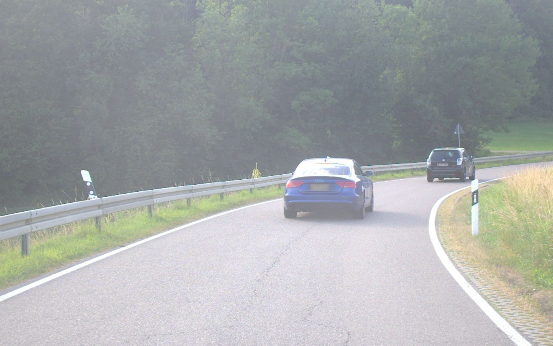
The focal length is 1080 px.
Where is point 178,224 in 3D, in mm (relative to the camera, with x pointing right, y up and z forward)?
(-1991, -1038, 21933)

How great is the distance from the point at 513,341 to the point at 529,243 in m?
6.03

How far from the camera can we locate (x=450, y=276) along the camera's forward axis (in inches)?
540

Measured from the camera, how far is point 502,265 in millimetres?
14729

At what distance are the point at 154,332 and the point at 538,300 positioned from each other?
4311mm

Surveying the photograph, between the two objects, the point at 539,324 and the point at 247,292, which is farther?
the point at 247,292

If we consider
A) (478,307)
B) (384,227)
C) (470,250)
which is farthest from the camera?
(384,227)

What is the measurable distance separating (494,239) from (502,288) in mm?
5622

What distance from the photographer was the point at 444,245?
58.3 feet

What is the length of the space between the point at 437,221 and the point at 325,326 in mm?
14680

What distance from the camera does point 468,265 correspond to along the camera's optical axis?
15045mm

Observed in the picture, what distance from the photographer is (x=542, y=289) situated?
12.4 m

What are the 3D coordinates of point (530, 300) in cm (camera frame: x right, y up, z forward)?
(270, -134, 1149)

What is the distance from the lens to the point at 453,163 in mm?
49545

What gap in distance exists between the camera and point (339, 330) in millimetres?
9408

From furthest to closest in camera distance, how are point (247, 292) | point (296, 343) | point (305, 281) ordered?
point (305, 281), point (247, 292), point (296, 343)

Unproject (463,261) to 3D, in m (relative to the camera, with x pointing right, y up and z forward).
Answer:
(2.69, -1.26, 15.57)

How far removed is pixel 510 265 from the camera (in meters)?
14.9

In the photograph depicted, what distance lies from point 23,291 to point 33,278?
48.4 inches

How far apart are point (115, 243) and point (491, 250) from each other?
19.8ft

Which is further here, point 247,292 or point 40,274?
point 40,274

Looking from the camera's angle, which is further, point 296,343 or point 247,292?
point 247,292

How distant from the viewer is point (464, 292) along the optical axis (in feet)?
40.0
